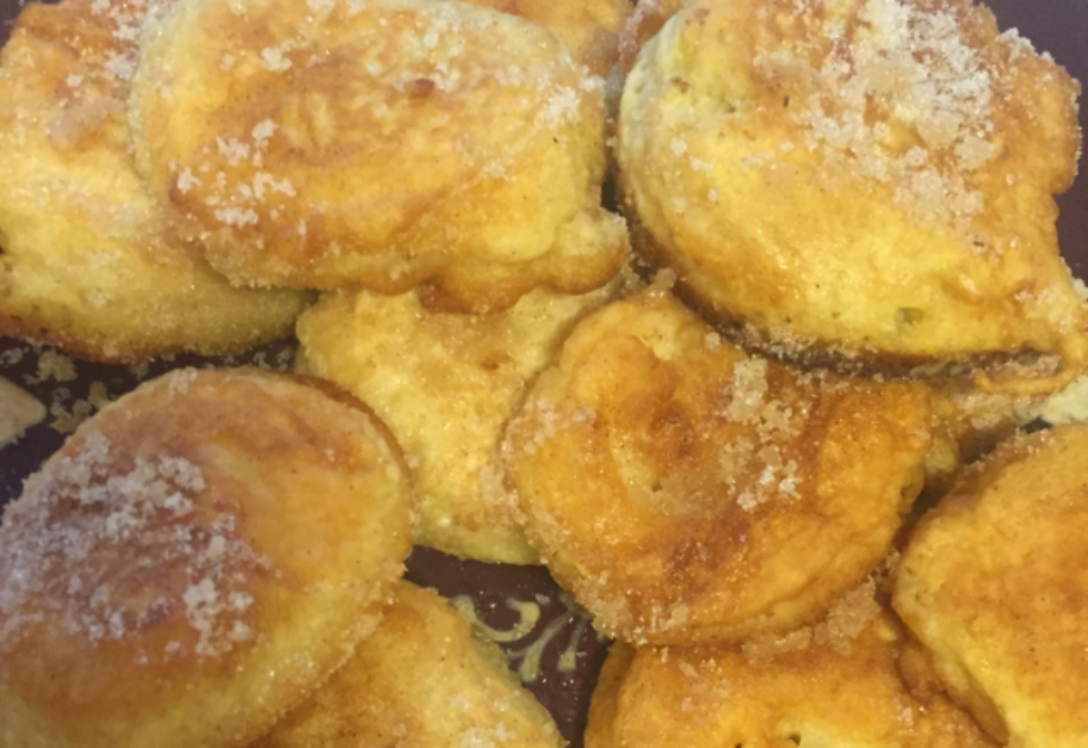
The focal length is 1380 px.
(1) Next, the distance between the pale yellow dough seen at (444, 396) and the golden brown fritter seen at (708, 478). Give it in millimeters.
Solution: 47 millimeters
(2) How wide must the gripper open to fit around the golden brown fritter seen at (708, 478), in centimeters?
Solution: 6.8 centimeters
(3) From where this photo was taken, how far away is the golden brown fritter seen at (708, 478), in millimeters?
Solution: 234 millimeters
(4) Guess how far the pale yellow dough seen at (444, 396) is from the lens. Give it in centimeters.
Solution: 23.8 centimeters
